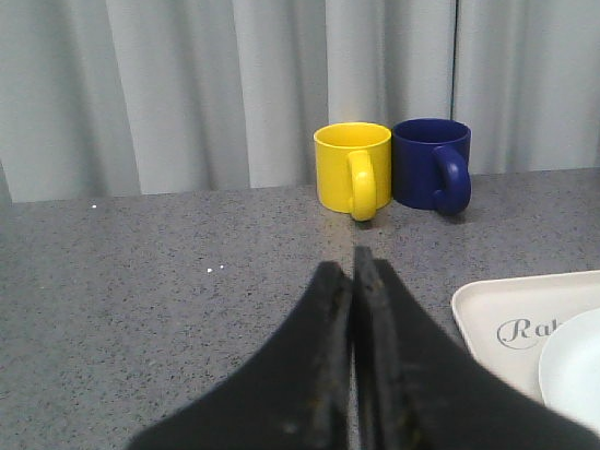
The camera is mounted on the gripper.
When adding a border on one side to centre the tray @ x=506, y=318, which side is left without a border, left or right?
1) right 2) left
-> 2) left
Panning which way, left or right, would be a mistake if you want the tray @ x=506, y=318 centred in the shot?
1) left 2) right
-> 1) left
